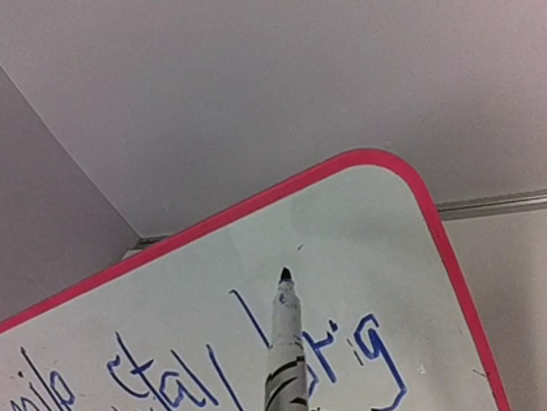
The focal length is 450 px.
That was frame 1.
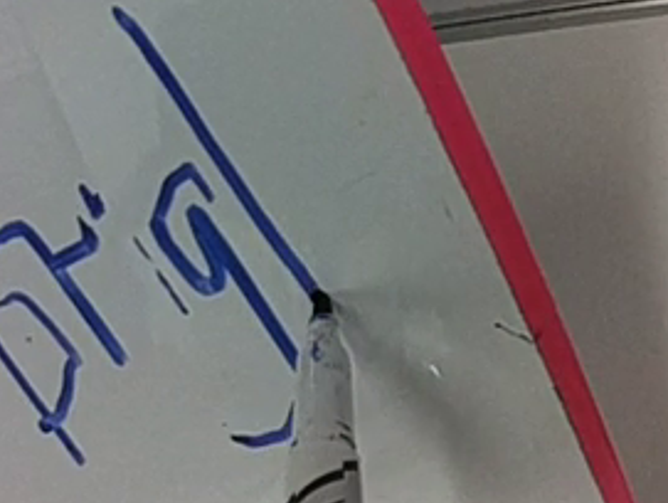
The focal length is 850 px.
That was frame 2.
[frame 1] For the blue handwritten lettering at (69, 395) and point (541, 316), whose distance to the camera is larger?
Point (541, 316)
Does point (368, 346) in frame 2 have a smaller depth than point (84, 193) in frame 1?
Yep
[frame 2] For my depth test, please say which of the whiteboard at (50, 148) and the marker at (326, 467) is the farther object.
The whiteboard
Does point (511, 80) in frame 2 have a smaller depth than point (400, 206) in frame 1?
Nope
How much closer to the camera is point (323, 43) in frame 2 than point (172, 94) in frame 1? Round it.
0.50 m
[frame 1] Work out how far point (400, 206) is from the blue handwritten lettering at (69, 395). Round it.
0.23 m
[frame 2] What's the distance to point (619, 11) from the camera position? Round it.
0.43 m
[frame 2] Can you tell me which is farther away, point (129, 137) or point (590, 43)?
Point (590, 43)
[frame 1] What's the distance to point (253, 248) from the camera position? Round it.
0.20 m
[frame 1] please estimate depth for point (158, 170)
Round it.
0.77 m
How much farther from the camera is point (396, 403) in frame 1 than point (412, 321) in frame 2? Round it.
0.06 m
